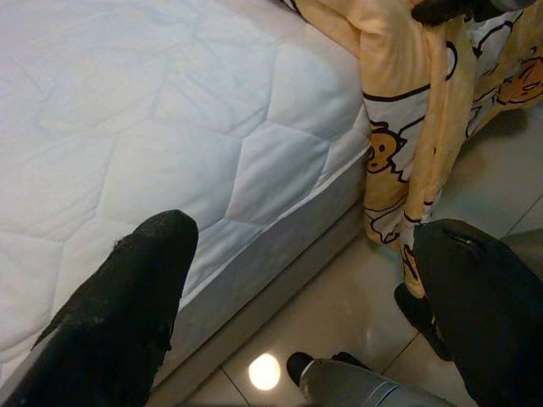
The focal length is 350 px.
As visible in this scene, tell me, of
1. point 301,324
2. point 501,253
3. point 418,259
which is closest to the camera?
point 501,253

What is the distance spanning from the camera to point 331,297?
0.82 metres

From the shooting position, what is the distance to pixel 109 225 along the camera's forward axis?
326 millimetres

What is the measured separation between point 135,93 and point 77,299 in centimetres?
35.2

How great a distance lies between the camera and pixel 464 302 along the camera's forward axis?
0.08 m

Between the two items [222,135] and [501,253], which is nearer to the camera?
[501,253]

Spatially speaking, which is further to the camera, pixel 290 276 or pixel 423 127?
pixel 290 276

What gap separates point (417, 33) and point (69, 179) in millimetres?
390

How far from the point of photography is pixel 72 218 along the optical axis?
1.065 ft

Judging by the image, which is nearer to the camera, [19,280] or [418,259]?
[418,259]

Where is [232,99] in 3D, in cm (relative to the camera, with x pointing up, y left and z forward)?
(10.9, 4.5, 36.6)

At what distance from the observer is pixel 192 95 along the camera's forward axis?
0.36 metres

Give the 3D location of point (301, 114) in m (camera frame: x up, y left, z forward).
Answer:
(0.097, -0.028, 0.381)

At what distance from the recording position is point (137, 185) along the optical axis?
33.5 cm

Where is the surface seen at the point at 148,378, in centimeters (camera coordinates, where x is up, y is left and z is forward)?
(-3.6, 2.6, 7.2)

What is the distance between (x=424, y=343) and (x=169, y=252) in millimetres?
813

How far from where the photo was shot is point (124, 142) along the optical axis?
13.65 inches

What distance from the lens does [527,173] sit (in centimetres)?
88.3

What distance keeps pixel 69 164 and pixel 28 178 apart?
0.04 metres

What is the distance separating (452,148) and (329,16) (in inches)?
9.29

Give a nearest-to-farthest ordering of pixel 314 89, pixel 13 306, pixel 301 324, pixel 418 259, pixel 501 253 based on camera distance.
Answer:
pixel 501 253, pixel 418 259, pixel 13 306, pixel 314 89, pixel 301 324

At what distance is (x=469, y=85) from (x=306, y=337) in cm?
59.7

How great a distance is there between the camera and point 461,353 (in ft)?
0.25
